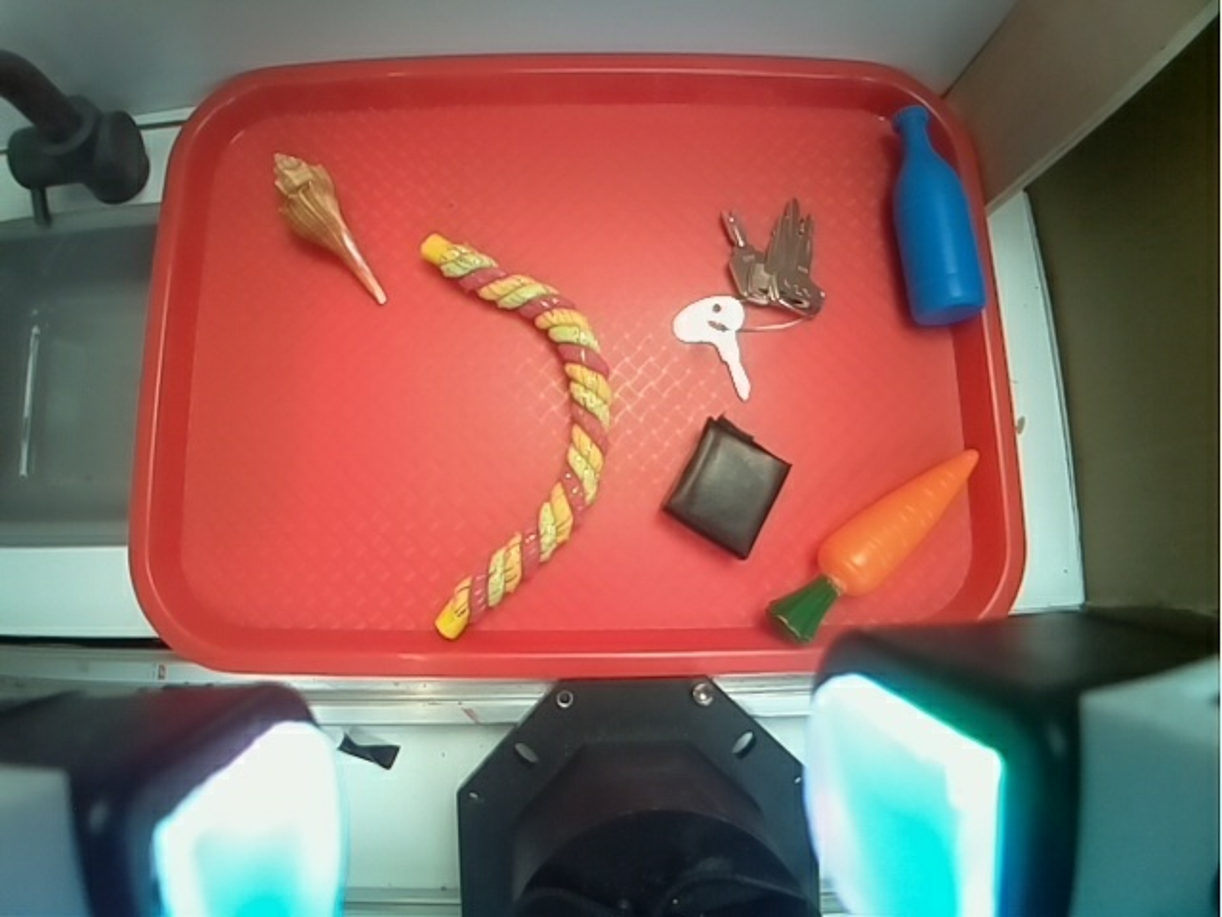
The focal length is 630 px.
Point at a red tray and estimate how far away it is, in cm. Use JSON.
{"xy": [230, 631], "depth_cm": 28.9}
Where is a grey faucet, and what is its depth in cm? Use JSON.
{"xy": [69, 136], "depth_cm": 28.9}
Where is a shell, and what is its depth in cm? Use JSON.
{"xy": [325, 226], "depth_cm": 29.7}
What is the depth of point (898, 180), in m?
0.312
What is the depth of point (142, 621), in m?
0.298
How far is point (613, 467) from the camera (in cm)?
30.4
